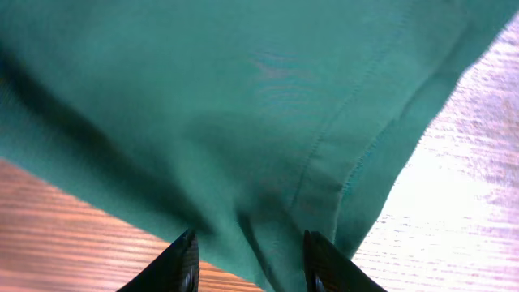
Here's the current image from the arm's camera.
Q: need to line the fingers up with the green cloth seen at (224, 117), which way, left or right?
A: Left.
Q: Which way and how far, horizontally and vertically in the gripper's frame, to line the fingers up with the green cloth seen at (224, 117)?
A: 1.6 cm to the left, 3.1 cm up.
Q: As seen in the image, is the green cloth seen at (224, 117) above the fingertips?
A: Yes.
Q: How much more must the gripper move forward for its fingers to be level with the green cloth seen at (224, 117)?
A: 4.9 cm.
